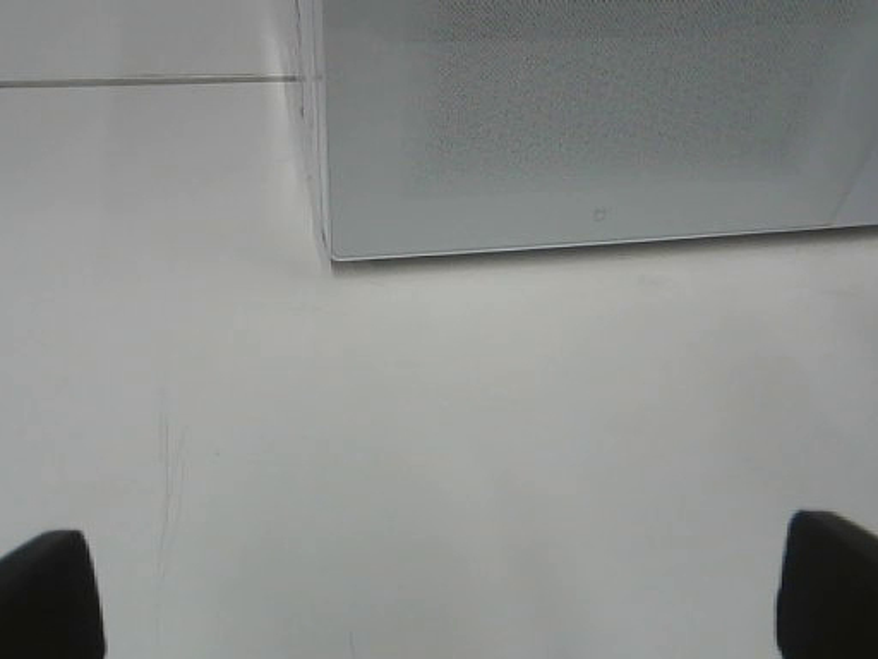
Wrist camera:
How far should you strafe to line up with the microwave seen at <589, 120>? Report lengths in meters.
Right: 0.086m.
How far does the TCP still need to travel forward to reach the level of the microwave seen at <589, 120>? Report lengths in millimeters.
408mm.
